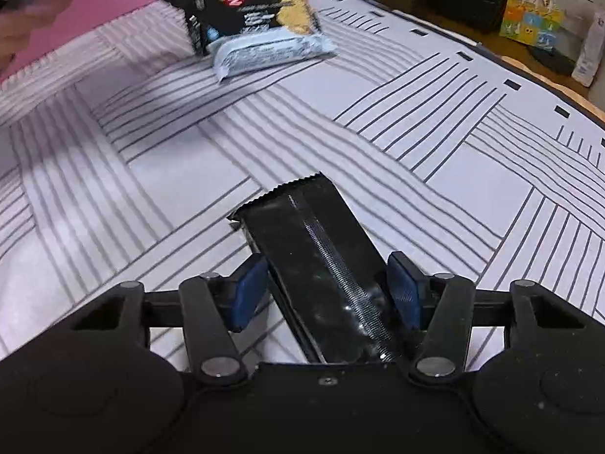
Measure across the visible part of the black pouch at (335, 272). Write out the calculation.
Physical size ≈ 4.4 cm
Opposite edges: (278, 305), (376, 250)
Size in pixels = √((376 - 278)² + (305 - 250)²) = 112 px
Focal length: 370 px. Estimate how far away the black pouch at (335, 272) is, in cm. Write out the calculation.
Distance from the camera = focal length × physical size / size in pixels = 370 × 4.4 / 112 = 14.5 cm
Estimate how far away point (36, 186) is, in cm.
18.2
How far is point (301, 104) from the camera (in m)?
0.251
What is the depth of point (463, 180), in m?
0.218
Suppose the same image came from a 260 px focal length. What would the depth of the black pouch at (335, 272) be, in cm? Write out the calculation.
Distance from the camera = focal length × physical size / size in pixels = 260 × 4.4 / 112 = 10.2 cm
